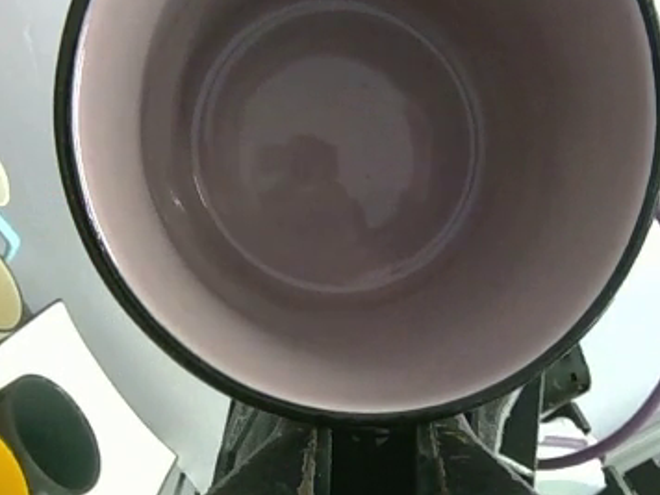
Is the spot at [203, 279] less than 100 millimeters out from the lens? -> Nope.
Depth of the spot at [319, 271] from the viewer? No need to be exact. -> 148 millimeters.
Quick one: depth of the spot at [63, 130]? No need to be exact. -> 101 millimeters.
